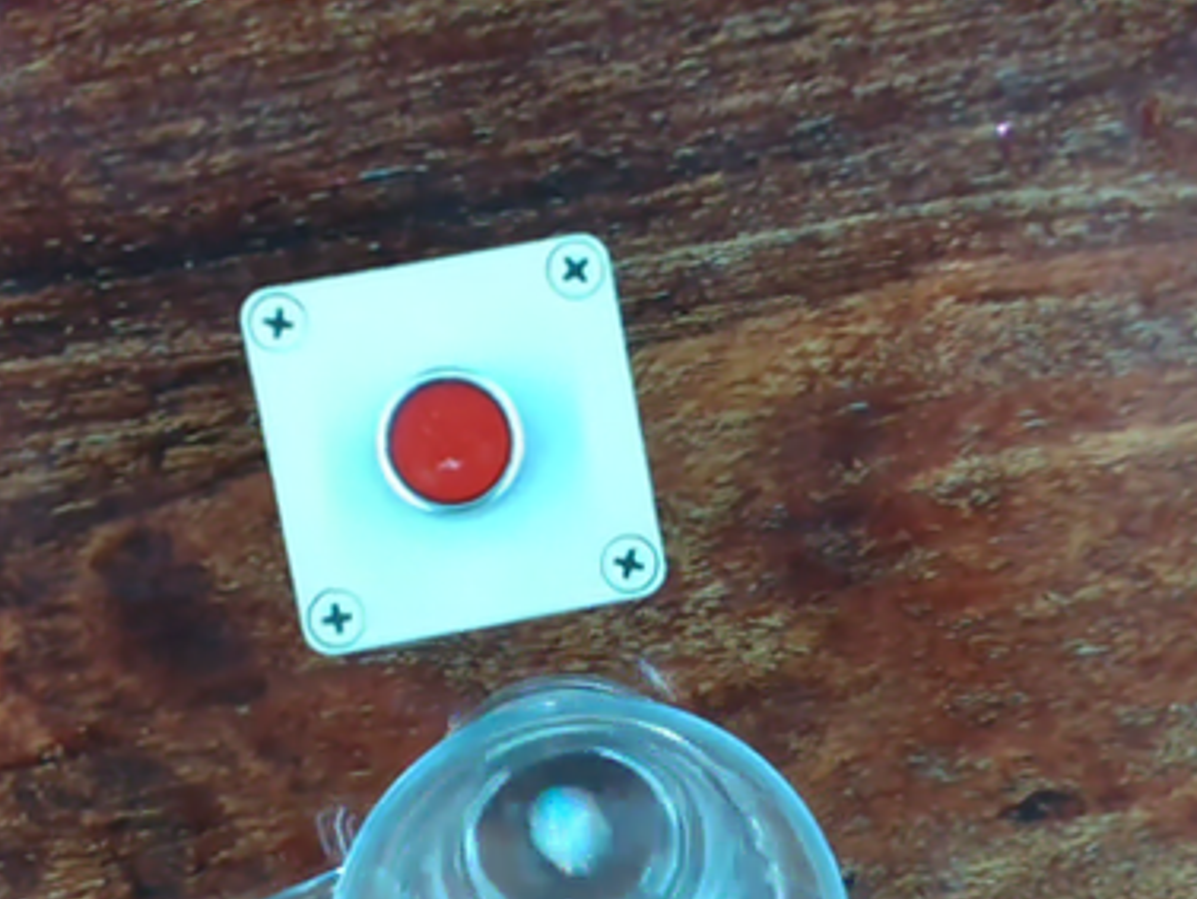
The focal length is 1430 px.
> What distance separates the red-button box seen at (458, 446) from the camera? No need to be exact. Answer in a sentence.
The range from the camera to the red-button box seen at (458, 446) is 27 cm.
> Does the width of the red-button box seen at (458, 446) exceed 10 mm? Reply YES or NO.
YES
